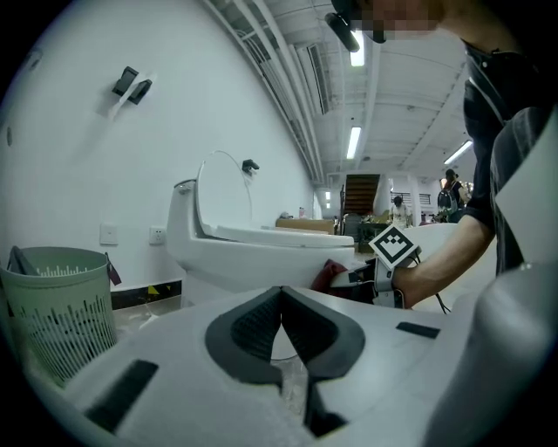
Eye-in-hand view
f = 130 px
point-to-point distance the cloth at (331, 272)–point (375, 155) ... 14 feet
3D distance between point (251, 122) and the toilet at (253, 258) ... 5 feet
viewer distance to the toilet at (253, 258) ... 1 foot
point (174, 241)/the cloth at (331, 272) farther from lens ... point (174, 241)
